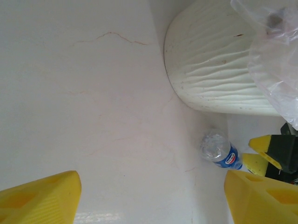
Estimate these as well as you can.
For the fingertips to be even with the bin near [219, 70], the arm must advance 0.185 meters.
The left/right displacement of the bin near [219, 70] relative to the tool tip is 0.095 meters to the right.
